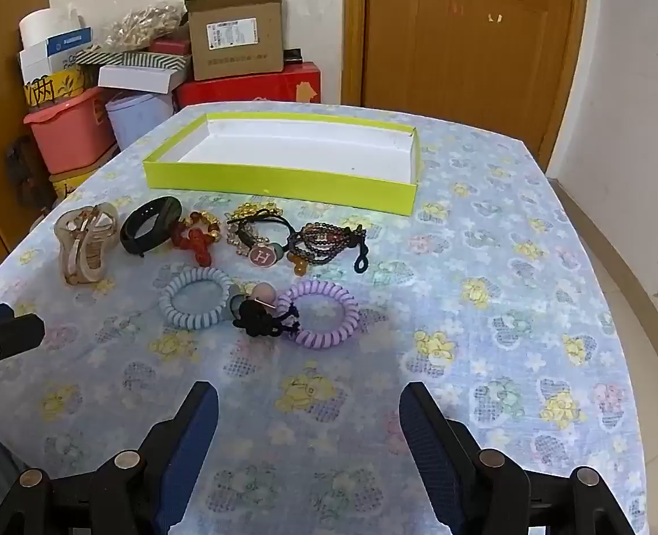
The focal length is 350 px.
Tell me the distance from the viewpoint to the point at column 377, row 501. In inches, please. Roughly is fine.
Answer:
It's roughly 6 inches from the lens.
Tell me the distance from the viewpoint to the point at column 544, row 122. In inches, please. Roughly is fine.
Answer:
It's roughly 45 inches from the lens.
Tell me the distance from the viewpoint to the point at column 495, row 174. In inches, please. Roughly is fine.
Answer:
It's roughly 15 inches from the lens.
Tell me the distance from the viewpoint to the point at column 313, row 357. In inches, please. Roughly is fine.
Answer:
It's roughly 8 inches from the lens.
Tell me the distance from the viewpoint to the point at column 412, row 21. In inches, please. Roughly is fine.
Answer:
It's roughly 35 inches from the lens.
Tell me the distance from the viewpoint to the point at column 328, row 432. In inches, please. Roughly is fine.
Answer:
It's roughly 7 inches from the lens.
